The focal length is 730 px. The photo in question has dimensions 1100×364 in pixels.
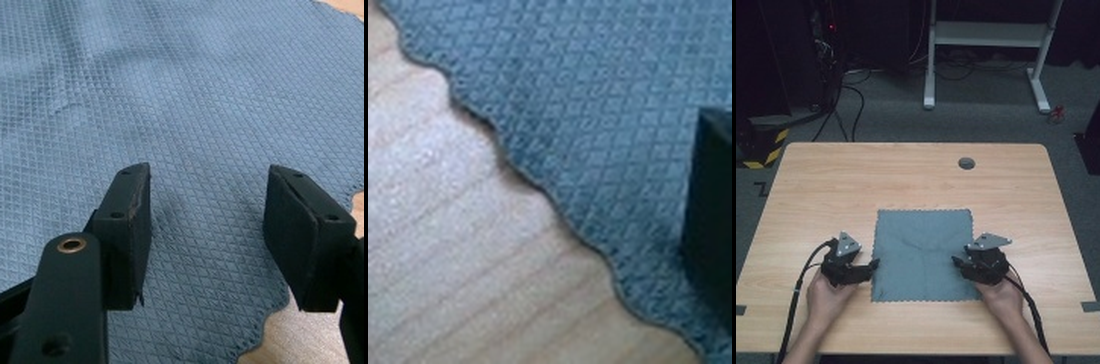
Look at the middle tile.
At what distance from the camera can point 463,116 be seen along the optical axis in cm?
11.9

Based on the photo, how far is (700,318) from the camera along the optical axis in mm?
109

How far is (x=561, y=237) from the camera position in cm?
11.2

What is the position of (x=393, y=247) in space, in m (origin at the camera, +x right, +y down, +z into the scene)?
(-0.023, 0.010, 0.107)

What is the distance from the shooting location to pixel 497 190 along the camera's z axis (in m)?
0.114

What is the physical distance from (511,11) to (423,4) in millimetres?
16

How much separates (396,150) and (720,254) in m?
0.051

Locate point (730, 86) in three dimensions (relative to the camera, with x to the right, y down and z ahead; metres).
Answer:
(0.030, -0.016, 0.129)

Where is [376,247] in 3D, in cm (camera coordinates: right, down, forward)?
(-2.6, 1.0, 10.6)

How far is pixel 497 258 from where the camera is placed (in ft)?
0.357

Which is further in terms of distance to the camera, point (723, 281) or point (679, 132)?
point (679, 132)

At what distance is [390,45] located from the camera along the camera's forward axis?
0.401 feet

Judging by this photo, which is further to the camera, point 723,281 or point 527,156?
point 527,156

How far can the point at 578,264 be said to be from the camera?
111 mm

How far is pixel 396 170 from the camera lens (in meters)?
0.112

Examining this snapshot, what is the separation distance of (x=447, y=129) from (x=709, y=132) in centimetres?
4.4

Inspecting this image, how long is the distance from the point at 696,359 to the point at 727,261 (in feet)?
0.078

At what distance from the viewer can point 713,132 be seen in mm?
91

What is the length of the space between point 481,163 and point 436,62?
2.0 cm

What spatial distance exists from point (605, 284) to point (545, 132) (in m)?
0.026
